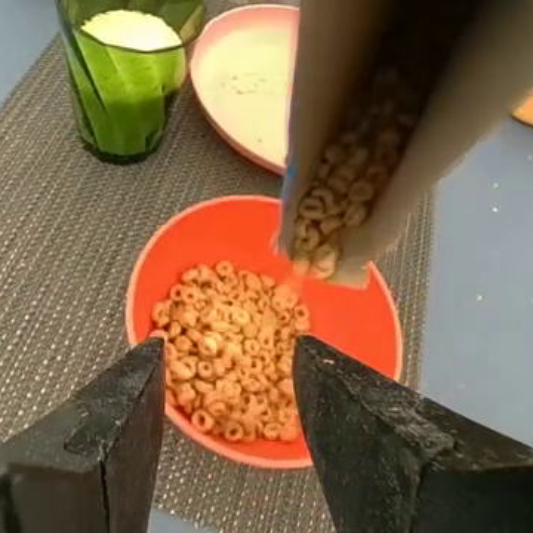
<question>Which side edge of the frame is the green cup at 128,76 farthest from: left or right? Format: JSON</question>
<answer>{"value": "right"}</answer>
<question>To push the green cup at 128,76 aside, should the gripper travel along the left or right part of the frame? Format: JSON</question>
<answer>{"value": "left"}</answer>
